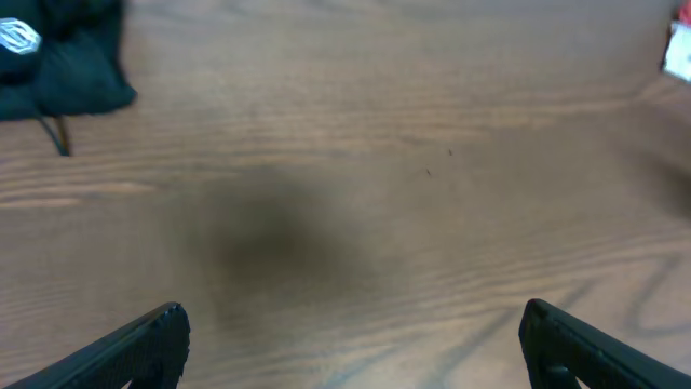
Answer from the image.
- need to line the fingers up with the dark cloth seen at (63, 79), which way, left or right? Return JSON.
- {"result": "left"}
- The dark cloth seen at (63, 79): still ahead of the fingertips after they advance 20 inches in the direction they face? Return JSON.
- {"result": false}
